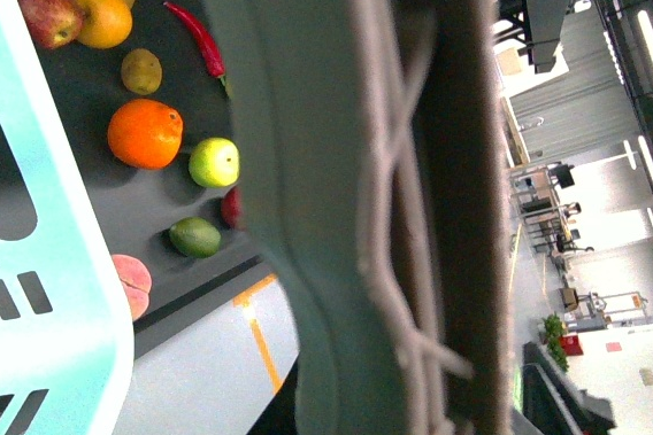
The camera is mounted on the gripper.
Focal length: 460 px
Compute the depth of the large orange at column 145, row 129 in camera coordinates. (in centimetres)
57.2
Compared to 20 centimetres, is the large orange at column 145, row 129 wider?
nope
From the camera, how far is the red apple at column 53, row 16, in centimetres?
50.6
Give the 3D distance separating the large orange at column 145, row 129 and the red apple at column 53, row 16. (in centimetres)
15.5
